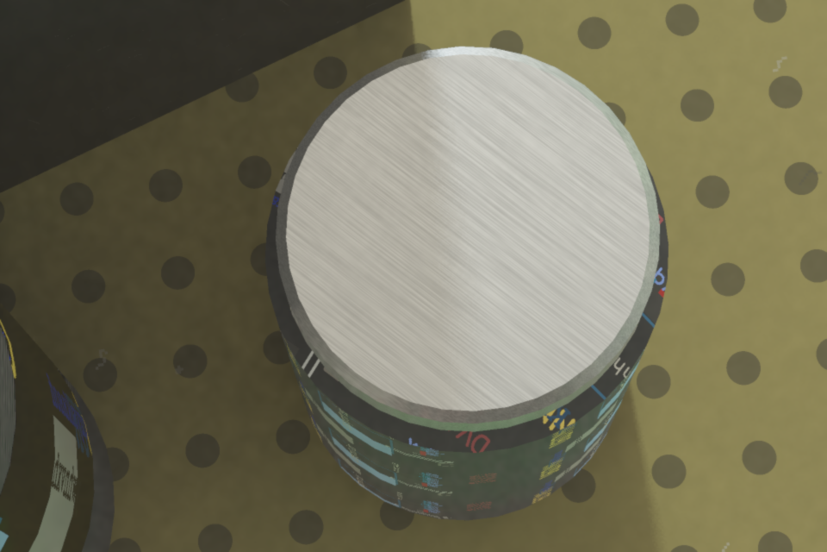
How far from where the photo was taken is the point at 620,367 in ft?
1.714

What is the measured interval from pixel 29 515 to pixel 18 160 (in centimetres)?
13.7

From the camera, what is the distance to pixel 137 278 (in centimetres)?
66.3

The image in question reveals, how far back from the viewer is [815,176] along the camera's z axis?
2.187 ft

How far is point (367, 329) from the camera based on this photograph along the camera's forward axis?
50.6cm

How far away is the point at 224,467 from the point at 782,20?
171 mm

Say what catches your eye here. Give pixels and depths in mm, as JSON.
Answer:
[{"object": "jar", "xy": [465, 278], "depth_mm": 507}]

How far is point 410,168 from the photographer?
0.511 meters

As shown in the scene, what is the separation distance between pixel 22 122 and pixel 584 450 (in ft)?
0.472

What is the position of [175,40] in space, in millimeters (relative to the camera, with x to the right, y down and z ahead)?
(-52, -52, 619)

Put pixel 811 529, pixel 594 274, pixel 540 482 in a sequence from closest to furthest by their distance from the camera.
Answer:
pixel 594 274, pixel 540 482, pixel 811 529

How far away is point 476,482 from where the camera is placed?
0.571 meters

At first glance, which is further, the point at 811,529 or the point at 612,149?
the point at 811,529

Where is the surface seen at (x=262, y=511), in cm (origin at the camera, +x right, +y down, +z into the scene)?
(-3.5, 5.5, 65.3)

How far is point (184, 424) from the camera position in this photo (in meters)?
0.657

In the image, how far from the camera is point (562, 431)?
1.731ft

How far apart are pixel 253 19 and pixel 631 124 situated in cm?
9.8

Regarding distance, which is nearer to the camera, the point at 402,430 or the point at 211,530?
the point at 402,430
